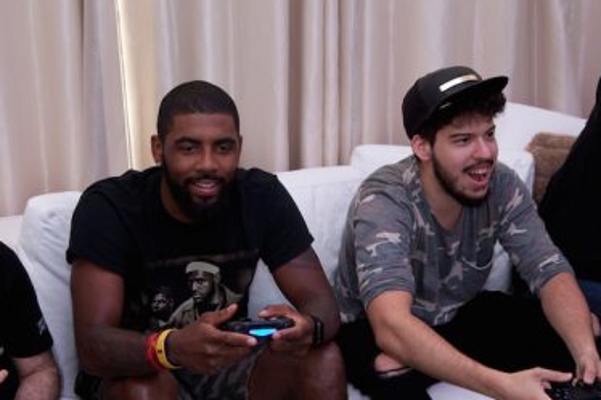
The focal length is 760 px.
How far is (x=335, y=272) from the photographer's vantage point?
2041 millimetres

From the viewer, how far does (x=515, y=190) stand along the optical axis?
190 centimetres

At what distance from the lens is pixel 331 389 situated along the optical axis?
1.59m

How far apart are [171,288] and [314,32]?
3.70 feet

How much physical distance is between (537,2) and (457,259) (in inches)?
57.0

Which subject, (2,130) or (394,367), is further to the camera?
(2,130)

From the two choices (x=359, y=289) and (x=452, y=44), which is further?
(x=452, y=44)

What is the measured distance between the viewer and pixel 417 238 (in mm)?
1796

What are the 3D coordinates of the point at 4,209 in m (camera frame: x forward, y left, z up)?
(2.33, 0.90, -0.03)

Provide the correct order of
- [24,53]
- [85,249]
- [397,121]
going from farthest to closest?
[397,121], [24,53], [85,249]

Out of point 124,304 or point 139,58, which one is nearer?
point 124,304

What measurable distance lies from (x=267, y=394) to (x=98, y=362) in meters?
0.37

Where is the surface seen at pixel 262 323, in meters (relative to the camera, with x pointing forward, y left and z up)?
(1.44, 0.07, -0.24)

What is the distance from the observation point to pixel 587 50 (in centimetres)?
304

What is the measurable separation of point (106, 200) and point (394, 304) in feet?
2.16

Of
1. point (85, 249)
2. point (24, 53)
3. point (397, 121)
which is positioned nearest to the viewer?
point (85, 249)

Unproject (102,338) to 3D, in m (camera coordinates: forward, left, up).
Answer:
(1.51, 0.40, -0.28)

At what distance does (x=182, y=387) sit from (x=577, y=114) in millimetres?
2039

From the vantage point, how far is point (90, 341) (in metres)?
1.53

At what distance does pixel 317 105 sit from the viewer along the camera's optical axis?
2556 millimetres

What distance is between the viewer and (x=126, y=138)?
235 cm

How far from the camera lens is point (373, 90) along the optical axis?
2.67 metres

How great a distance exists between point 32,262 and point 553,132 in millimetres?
1589
